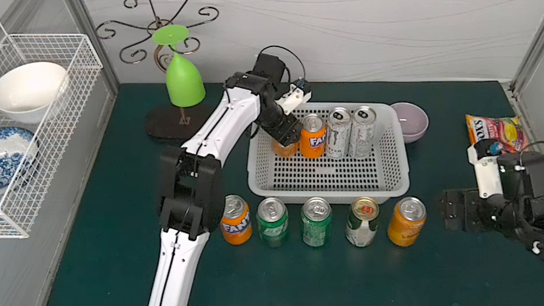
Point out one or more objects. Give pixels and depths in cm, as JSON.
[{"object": "green can by Fanta", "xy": [317, 211], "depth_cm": 86.3}, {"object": "orange yellow drink can", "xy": [408, 215], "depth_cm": 87.5}, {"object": "green gold-top can", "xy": [361, 229], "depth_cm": 86.6}]
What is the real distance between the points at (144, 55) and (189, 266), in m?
0.424
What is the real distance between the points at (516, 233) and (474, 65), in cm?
78.1
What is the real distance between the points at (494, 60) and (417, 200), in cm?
57.9
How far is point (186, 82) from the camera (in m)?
0.952
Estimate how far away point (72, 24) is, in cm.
105.4
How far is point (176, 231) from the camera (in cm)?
66.1
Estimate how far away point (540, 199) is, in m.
0.556
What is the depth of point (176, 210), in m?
0.647
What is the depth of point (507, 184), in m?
0.587
